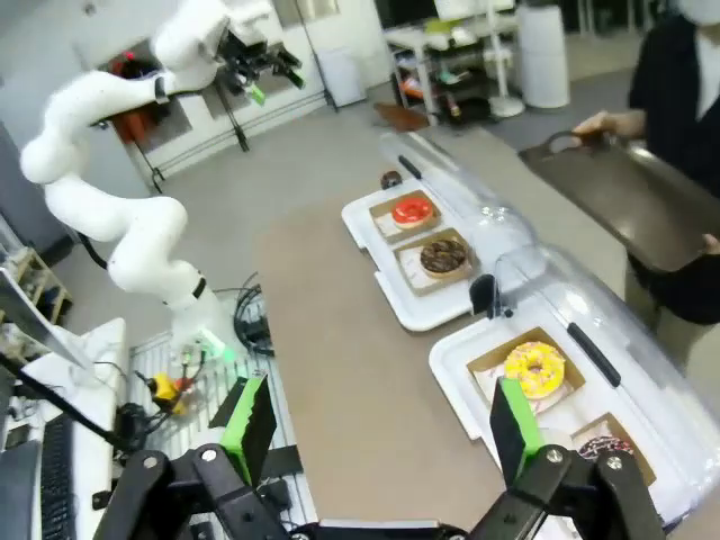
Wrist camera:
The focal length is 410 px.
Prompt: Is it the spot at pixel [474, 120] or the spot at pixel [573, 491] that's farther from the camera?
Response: the spot at pixel [474, 120]

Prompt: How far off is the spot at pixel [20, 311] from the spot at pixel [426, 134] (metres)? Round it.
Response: approx. 3.0 meters

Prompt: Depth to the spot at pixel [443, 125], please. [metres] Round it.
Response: approx. 3.2 meters

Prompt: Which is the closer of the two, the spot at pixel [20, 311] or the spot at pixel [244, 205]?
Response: the spot at pixel [20, 311]

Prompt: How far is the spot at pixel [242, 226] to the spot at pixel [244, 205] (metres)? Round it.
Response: approx. 0.3 meters

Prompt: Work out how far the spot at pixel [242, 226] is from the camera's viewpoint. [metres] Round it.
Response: approx. 2.9 meters

